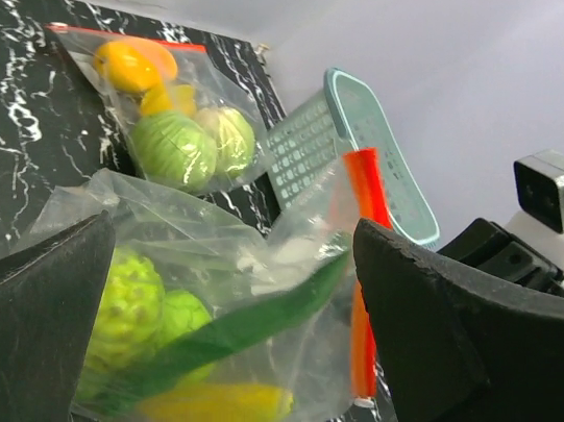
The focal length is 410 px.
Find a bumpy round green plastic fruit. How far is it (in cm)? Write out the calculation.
Position in the image: (174, 151)
Endpoints: (141, 119), (205, 184)
Size in the image = √((205 - 141)² + (184 - 119)²) = 91 px
Real size ≈ 9.8 cm
Depth = focal length × real size / size in the image = 410 × 9.8 / 91 = 44.2 cm
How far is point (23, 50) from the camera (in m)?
0.435
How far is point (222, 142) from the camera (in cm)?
49.8
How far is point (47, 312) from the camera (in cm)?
9.9
